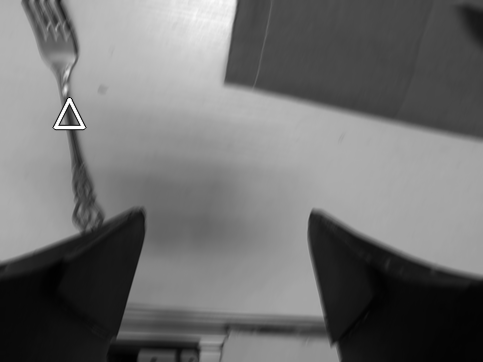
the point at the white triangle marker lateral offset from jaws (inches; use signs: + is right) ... -4.9
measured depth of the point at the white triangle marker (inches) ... 8.9
